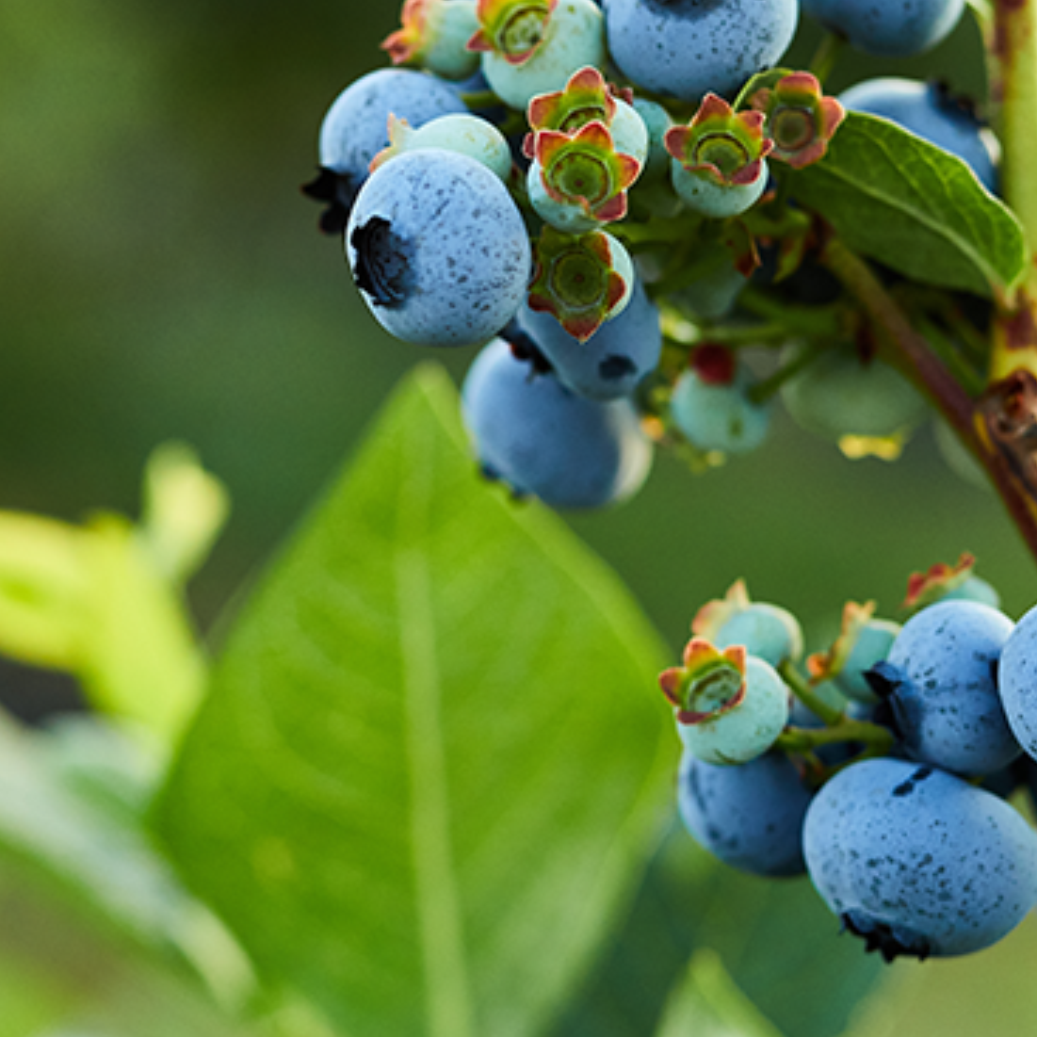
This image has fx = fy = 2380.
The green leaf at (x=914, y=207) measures 10 mm across.
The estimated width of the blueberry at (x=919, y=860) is 17 mm.
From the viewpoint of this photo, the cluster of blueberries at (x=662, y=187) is 174 mm away.
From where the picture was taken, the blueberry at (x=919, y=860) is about 168 mm away.
